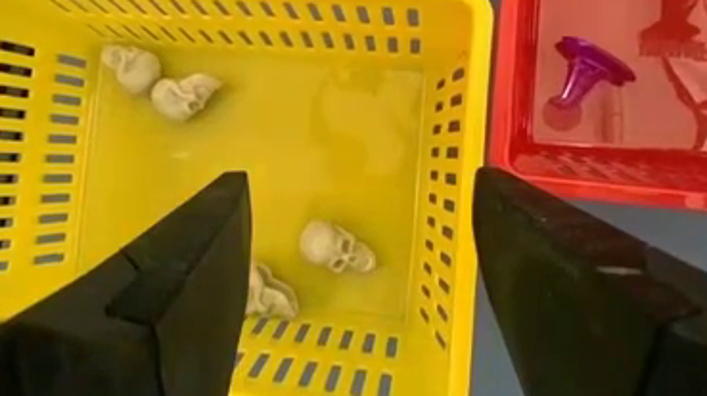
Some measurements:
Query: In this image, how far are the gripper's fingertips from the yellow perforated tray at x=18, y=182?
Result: about 0.139 m
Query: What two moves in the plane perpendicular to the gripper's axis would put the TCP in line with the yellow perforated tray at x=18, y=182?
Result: left: 0.103 m; down: 0.039 m
